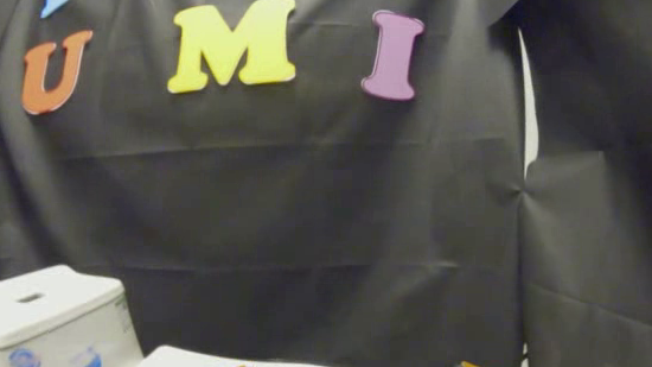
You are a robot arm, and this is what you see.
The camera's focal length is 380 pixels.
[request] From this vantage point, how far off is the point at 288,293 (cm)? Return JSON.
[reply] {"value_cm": 107.6}
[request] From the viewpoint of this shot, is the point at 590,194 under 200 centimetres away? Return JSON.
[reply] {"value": true}
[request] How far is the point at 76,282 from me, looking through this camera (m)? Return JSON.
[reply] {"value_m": 0.578}
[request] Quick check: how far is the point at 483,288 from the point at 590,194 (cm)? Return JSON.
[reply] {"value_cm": 45.2}
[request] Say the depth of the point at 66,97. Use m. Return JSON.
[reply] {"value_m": 1.087}
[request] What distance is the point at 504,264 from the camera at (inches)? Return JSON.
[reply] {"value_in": 36.1}
